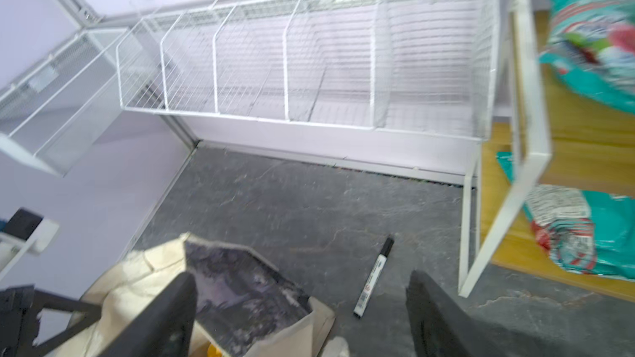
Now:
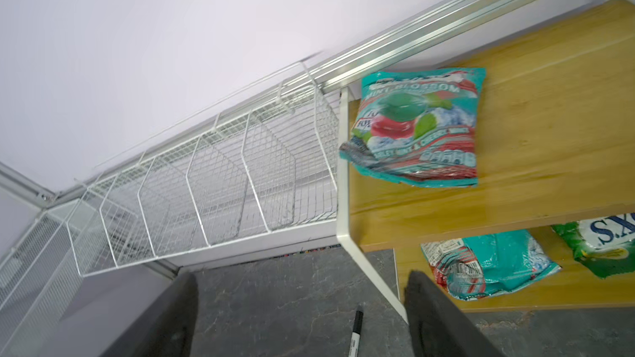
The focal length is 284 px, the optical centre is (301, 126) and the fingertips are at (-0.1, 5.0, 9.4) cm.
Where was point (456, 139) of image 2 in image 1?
out of view
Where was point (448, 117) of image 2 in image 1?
out of view
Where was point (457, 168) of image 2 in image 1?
out of view
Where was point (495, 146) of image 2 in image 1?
out of view
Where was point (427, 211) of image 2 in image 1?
out of view
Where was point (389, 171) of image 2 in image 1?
out of view
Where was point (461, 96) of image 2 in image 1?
out of view
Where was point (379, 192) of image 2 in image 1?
[570, 122]
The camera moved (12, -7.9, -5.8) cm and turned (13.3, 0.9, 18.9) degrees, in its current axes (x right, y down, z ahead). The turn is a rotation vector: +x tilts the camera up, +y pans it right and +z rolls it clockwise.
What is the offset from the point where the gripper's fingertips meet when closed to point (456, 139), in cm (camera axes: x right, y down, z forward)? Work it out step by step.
Same point in image 1: out of view, so can't triangulate
Depth ≈ 22.9 cm
Right of the camera = (x − centre x) × depth / focal length = (456 − 301) × 22.9 / 284 = 12.5 cm
Down from the camera = (y − centre y) × depth / focal length = (139 − 126) × 22.9 / 284 = 1.0 cm
Offset = (right, down, depth) − fingertips = (12.5, 1.0, 22.9) − (-0.1, 5.0, 9.4) = (12.6, -4.0, 13.5) cm
Would the fingertips close on that exact spot? no
